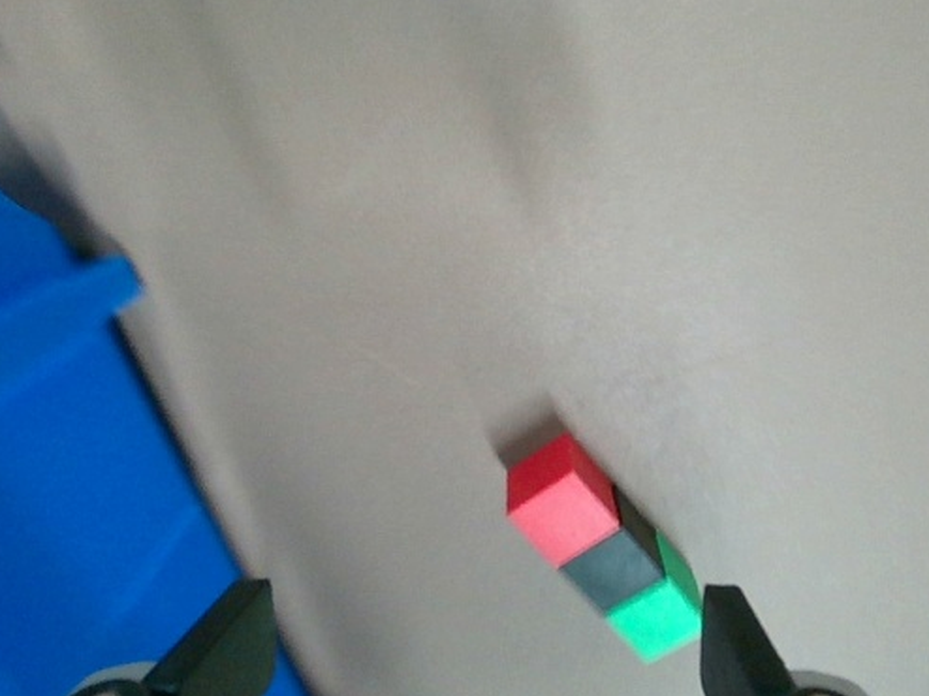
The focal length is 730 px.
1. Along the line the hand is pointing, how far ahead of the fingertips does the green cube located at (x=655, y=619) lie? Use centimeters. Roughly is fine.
14
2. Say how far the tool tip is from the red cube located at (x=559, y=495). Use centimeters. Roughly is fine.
12
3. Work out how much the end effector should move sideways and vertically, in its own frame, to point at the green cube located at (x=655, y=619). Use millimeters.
right: 62 / down: 63
